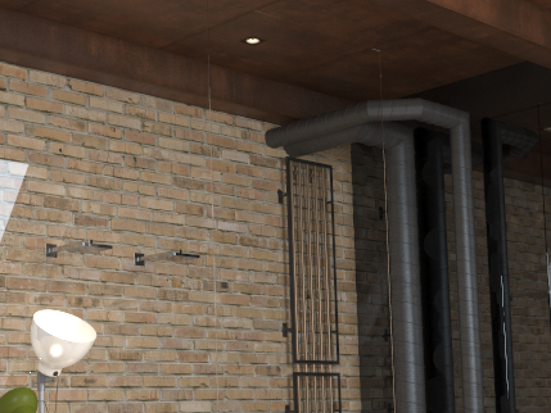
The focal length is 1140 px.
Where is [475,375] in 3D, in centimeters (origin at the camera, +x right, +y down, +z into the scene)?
(127, 107, 713)

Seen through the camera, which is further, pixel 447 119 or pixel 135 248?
pixel 447 119

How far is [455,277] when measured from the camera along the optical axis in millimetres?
7609

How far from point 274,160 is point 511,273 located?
76.3 inches

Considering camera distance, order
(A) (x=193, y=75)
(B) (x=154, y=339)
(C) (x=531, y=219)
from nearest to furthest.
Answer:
(B) (x=154, y=339) → (A) (x=193, y=75) → (C) (x=531, y=219)

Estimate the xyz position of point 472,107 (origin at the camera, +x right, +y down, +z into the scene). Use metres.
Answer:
(1.31, -0.66, 7.68)

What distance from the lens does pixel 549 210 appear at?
716cm

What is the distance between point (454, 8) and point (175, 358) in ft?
7.41

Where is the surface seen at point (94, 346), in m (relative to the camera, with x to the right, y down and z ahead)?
(-0.84, 0.65, 5.26)

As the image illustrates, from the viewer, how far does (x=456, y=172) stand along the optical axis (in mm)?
7397

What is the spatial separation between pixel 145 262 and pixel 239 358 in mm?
759

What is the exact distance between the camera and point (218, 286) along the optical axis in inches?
231

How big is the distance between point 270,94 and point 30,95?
1.57 meters

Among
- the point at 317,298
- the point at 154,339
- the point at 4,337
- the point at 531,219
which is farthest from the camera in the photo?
the point at 531,219

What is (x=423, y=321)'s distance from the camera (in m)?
7.76

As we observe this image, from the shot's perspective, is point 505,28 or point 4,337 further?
point 505,28

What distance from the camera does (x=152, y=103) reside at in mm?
5757

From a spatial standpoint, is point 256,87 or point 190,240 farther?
point 256,87

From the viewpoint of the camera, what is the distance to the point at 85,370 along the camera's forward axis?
17.1ft

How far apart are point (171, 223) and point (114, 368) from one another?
2.68 ft

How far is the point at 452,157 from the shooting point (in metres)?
7.44

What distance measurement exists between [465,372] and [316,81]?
2.08m

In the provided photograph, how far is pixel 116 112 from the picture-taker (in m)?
5.59
